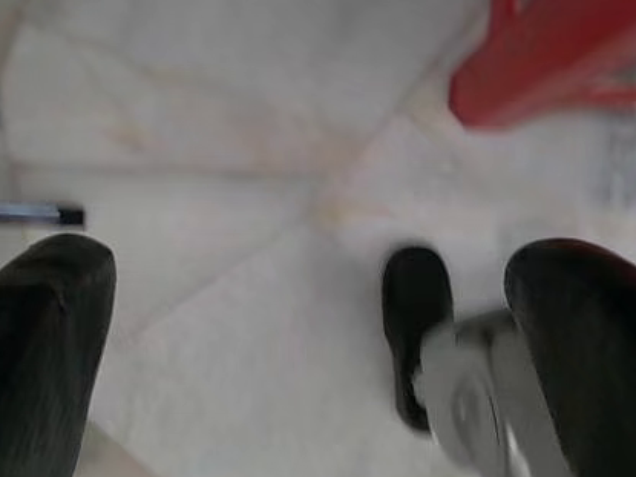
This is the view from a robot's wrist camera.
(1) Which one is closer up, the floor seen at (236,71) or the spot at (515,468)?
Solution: The spot at (515,468).
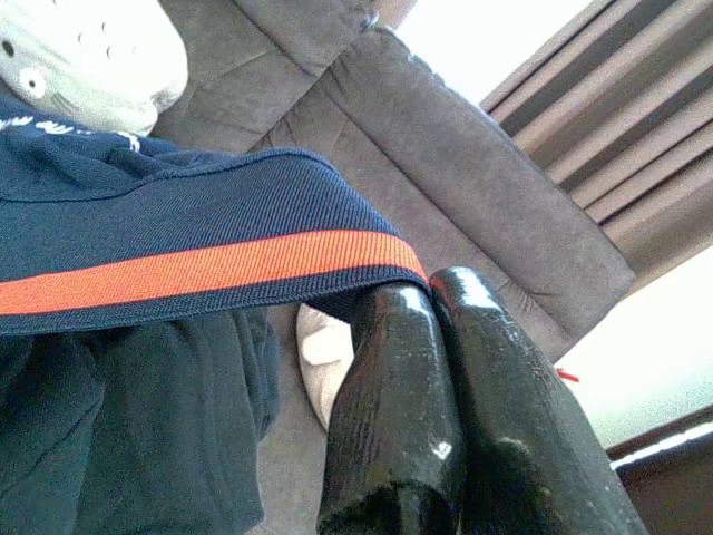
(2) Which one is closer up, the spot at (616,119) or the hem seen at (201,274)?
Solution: The hem seen at (201,274).
